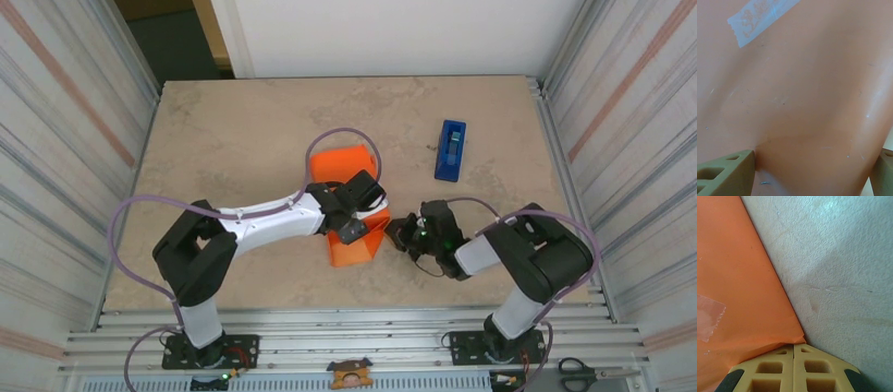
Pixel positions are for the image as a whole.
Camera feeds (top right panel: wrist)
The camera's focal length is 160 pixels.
Question: If I'm the end effector, what's the offset to the paper at pixel (x=815, y=81) from my fingertips?
(A) right by 0 cm, then up by 4 cm, then forward by 0 cm
(B) right by 0 cm, then down by 4 cm, then forward by 0 cm
Answer: (A)

